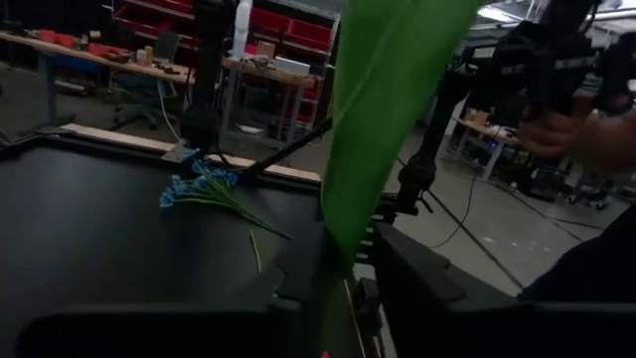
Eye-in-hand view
Looking at this photo, what's the depth of the spot at pixel (149, 291)?
Answer:
17.5in
What's the camera depth reading for the spot at pixel (266, 182)?
Answer:
35.1in
In this image, which is closer: the spot at pixel (75, 138) or the spot at pixel (25, 282)?
Answer:
the spot at pixel (25, 282)
What is the depth value of the spot at pixel (173, 138)?
Answer:
129.8in
Tell me the distance from the viewpoint to the spot at pixel (474, 205).
Answer:
155.5in
How far from the camera would you say the spot at pixel (63, 110) is?
Answer:
129.5in
need distance the spot at pixel (266, 182) to the spot at pixel (474, 205)
Answer:
145.4in
